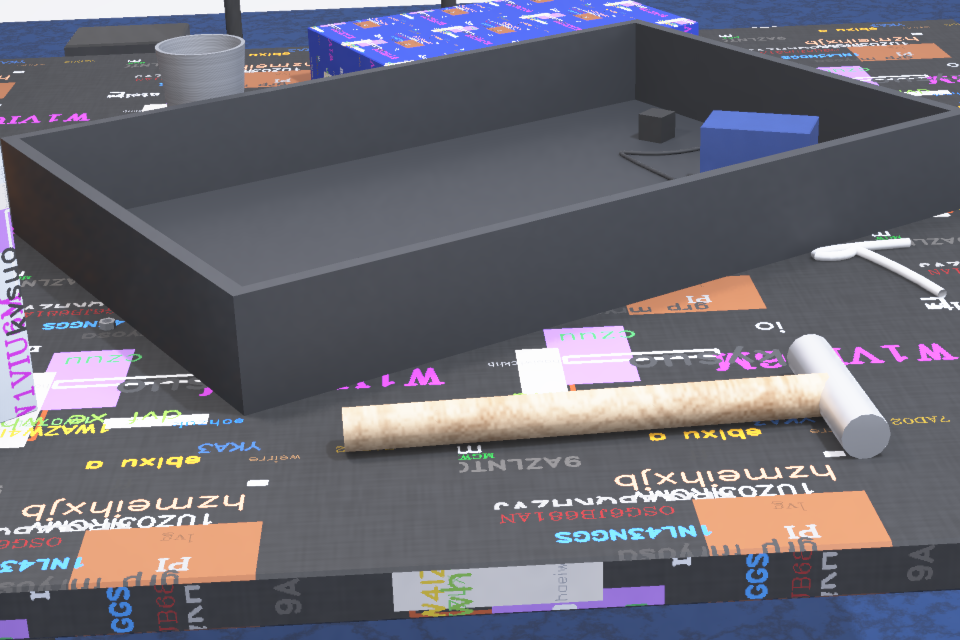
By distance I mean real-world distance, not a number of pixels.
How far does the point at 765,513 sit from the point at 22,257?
63.3cm

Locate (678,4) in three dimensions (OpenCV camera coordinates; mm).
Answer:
(645, -1025, 5599)

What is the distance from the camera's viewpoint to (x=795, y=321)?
1106mm

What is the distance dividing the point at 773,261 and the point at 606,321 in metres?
0.157

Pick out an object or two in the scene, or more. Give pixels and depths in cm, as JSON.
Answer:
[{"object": "cube", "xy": [656, 125], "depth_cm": 146.1}]

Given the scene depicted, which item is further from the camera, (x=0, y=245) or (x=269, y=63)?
(x=269, y=63)

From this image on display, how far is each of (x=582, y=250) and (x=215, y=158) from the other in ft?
1.304

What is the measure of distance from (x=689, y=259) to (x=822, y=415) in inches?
8.86

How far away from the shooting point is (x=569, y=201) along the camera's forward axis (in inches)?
52.41

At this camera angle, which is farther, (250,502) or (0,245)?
(0,245)

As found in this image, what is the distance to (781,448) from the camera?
0.943 meters

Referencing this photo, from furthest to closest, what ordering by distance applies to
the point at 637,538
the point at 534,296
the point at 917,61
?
the point at 917,61
the point at 534,296
the point at 637,538

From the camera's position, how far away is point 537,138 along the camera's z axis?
149.0 cm

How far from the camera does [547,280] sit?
3.596ft

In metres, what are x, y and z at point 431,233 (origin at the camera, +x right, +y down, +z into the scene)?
(-0.036, -0.064, 1.273)

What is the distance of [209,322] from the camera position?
3.325ft

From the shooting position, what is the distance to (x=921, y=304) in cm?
112.6

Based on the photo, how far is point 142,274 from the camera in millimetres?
1092
